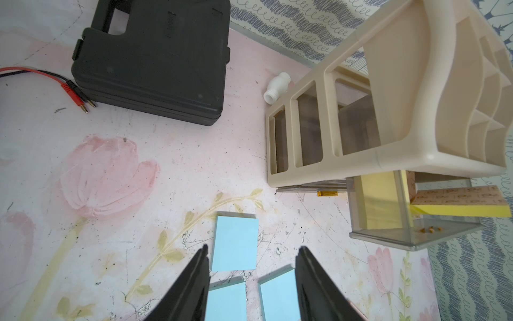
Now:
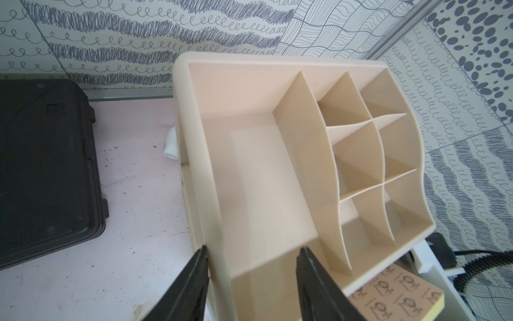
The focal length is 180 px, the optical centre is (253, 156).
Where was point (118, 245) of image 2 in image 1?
[217, 141]
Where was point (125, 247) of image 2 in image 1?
[221, 145]
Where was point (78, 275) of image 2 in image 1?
[188, 146]
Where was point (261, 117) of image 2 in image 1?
hidden
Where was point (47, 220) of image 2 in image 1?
[199, 88]
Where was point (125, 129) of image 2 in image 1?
[240, 58]
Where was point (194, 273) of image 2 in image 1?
on the gripper
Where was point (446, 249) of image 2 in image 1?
moved
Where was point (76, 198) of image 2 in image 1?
[217, 83]
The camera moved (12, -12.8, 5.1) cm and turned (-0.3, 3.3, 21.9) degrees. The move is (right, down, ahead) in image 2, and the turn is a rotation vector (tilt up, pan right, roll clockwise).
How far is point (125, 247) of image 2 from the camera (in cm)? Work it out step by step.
Same point in image 1: (221, 145)
Lens distortion: small, but non-square pixels can throw off triangulation
Depth by eye ≈ 28.3 cm
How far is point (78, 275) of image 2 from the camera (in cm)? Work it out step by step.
Same point in image 1: (188, 146)
Lens distortion: small, but non-square pixels can throw off triangulation
Depth by eye ≈ 25.3 cm
